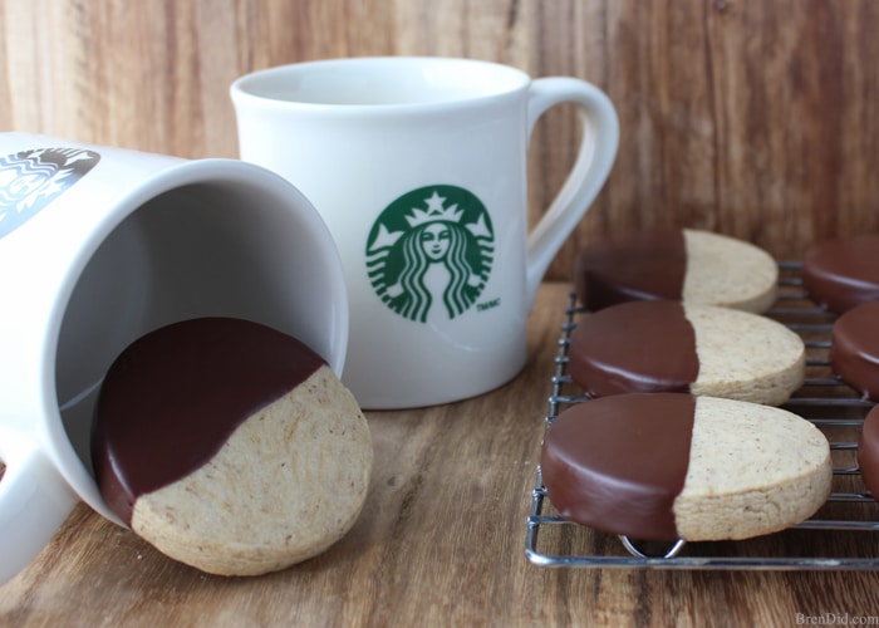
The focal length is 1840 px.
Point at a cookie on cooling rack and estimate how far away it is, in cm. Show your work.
Location: (683, 466)
Edges: (540, 461), (831, 474)
Size in the image = √((831 - 540)² + (474 - 461)²) = 291 px
True size ≈ 7.2 cm
Distance = focal length · true size / size in the image = 1840 · 7.2 / 291 = 45.5 cm
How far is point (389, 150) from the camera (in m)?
0.536
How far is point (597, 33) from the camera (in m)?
0.655
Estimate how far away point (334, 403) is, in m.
0.497
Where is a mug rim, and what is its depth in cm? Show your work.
Location: (96, 241)
Edges: (40, 422), (286, 181)
Size in the image = √((286 - 40)² + (422 - 181)²) = 344 px
True size ≈ 8.5 cm
Distance = focal length · true size / size in the image = 1840 · 8.5 / 344 = 45.5 cm
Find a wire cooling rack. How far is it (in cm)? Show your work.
Location: (766, 552)
Edges: (525, 541), (859, 433)
Size in the image = √((859 - 525)² + (541 - 433)²) = 351 px
True size ≈ 9.1 cm
Distance = focal length · true size / size in the image = 1840 · 9.1 / 351 = 47.7 cm
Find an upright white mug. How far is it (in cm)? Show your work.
Location: (427, 205)
Edges: (363, 58), (499, 382)
Size in the image = √((499 - 363)² + (382 - 58)²) = 351 px
True size ≈ 10.6 cm
Distance = focal length · true size / size in the image = 1840 · 10.6 / 351 = 55.6 cm
